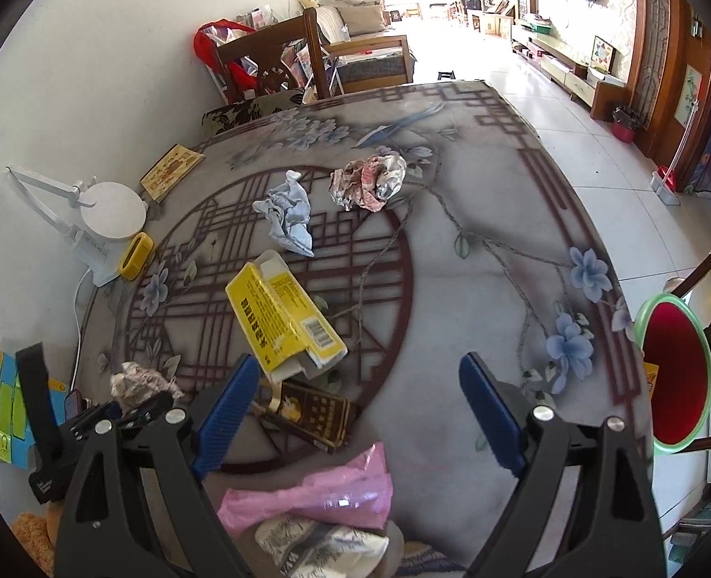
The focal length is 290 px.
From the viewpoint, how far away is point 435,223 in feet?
0.976

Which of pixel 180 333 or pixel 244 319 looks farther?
pixel 180 333

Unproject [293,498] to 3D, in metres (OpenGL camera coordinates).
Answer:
(-0.043, -0.144, -0.154)

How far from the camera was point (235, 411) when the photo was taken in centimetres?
9.0

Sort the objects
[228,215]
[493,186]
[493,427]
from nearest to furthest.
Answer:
[493,427] → [493,186] → [228,215]

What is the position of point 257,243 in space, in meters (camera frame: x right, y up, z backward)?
(-0.125, 0.058, -0.346)

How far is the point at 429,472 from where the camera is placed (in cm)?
18.8

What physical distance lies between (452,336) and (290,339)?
13.7cm

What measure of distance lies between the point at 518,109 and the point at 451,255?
7.036 feet

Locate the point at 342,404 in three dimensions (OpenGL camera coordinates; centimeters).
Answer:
(-1.1, -9.2, -21.4)

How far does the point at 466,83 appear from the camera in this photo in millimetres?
446

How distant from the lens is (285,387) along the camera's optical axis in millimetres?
232

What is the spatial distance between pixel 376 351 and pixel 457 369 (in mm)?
72

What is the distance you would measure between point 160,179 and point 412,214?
2.011 feet

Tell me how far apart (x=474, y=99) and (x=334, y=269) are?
1.404 feet

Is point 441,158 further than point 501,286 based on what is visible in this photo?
Yes

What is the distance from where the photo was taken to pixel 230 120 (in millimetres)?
673

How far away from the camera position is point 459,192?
1.020 feet

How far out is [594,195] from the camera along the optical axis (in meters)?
1.081

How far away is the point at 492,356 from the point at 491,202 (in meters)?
0.179

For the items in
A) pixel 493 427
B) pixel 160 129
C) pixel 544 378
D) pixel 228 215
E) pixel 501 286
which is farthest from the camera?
pixel 160 129

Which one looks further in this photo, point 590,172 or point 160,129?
point 590,172

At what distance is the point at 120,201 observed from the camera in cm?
41.6
